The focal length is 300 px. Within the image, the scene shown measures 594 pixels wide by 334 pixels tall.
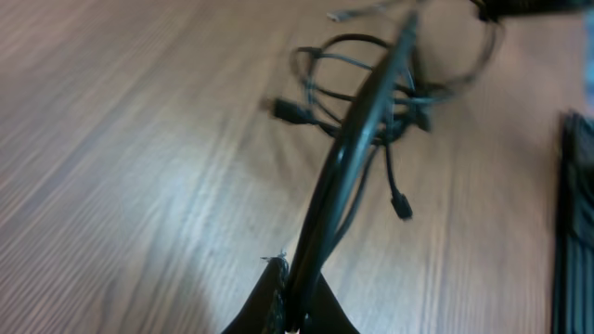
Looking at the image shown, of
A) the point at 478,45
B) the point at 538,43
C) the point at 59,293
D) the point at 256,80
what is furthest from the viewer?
the point at 538,43

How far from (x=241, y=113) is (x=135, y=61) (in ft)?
0.40

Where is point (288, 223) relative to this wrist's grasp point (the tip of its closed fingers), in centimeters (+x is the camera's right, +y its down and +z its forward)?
(-0.9, 2.4, 21.9)

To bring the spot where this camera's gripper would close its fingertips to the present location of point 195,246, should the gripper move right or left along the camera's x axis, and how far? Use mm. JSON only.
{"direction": "left", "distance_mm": 94}

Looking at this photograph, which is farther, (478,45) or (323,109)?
(478,45)

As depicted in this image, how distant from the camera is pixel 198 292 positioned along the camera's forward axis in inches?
10.55

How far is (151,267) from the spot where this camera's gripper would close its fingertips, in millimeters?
216

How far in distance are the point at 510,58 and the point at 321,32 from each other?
38.3 centimetres

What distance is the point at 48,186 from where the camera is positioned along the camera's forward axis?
255 millimetres

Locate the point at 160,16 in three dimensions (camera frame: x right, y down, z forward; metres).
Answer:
(-0.156, -0.171, 0.339)

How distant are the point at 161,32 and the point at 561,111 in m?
0.68

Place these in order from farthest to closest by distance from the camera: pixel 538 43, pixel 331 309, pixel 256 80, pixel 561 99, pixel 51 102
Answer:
pixel 538 43 → pixel 561 99 → pixel 256 80 → pixel 51 102 → pixel 331 309

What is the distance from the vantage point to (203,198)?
294mm

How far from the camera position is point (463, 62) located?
1.632ft

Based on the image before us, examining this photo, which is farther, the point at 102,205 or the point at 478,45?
the point at 478,45

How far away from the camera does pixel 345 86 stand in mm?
397

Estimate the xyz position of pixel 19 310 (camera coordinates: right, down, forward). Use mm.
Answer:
(-210, 107, 225)

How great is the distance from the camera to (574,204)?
17.56 inches

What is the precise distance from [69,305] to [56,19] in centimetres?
27.3

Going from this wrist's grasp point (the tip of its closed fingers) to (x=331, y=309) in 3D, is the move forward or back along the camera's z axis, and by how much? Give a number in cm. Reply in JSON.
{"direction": "back", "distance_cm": 3.3}

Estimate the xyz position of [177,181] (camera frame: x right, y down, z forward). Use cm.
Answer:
(-11.6, 1.3, 29.1)

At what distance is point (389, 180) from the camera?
374mm

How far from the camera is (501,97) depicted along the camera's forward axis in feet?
1.65

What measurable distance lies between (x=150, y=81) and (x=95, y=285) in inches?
7.83

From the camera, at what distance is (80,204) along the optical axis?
0.26 m

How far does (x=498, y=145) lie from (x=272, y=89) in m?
0.36

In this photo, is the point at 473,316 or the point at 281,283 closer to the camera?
the point at 281,283
